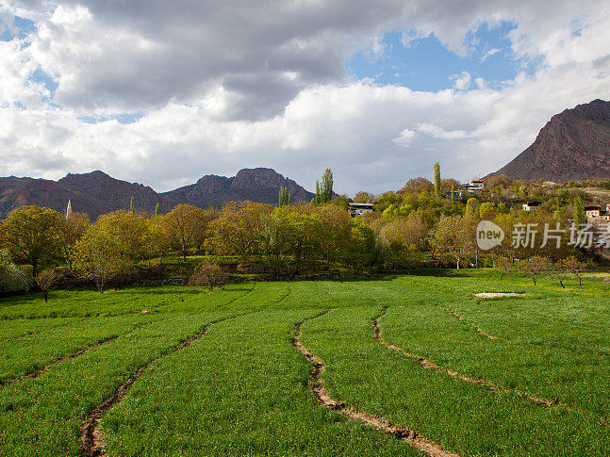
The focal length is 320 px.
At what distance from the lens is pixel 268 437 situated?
30.9 ft

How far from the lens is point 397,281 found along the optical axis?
6457 cm

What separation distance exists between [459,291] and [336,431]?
4102 centimetres

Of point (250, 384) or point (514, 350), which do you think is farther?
point (514, 350)

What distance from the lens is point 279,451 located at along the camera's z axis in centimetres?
875

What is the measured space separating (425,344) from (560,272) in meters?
62.5

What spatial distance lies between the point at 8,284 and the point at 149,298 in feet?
75.0

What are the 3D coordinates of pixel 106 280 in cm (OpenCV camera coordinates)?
(-3417, 909, 5518)

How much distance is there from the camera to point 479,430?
9329 mm

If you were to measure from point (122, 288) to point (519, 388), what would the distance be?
2353 inches

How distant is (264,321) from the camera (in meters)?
26.9

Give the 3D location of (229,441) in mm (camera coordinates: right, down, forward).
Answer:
(-2217, 6290, 9289)

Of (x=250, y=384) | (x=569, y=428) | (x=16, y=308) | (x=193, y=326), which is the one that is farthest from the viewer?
(x=16, y=308)

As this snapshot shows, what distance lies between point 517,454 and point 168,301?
40.2 meters

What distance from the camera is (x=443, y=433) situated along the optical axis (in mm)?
9222

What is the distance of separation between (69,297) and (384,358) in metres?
47.9

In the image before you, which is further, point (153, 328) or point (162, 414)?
point (153, 328)

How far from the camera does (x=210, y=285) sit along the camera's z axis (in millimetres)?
52293

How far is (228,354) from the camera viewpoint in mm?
17738

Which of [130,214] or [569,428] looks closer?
[569,428]

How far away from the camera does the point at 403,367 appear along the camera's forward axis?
1472 centimetres

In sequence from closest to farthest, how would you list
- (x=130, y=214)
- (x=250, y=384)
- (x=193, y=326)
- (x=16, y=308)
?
(x=250, y=384) → (x=193, y=326) → (x=16, y=308) → (x=130, y=214)

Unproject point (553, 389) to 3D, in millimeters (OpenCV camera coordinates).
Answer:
(9300, 6064, 11740)
